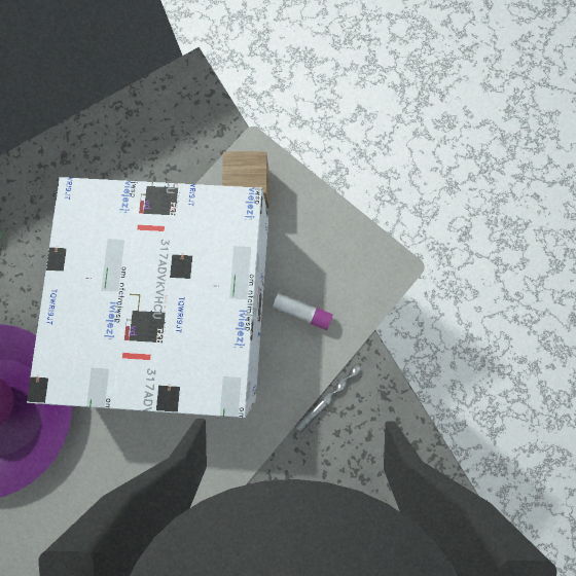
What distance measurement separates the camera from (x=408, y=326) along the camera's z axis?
1.37m

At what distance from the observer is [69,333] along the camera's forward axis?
370 mm

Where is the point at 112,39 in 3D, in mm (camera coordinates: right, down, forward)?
(-314, -445, 689)

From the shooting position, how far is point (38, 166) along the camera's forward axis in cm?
50.1

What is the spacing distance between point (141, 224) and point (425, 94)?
145.7 cm

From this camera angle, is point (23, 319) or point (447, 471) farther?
point (23, 319)

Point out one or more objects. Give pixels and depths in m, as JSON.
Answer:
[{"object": "box", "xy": [152, 297], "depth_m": 0.374}, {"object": "cube", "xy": [247, 171], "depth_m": 0.441}, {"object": "battery", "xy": [302, 311], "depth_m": 0.448}]

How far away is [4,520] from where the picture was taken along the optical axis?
1.457 feet

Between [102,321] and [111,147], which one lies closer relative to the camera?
[102,321]

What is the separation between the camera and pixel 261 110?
1483mm

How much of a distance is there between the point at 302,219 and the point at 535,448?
4.341ft

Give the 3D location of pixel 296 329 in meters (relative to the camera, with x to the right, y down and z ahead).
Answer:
(0.011, 0.051, 0.467)

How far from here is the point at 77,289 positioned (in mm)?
376

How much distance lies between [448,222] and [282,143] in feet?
2.26

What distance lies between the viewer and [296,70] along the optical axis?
150.2 centimetres

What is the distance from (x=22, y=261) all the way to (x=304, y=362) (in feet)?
1.24

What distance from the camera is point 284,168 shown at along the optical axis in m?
0.49

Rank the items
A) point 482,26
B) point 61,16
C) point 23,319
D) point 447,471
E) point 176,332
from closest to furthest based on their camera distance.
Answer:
1. point 176,332
2. point 447,471
3. point 23,319
4. point 61,16
5. point 482,26
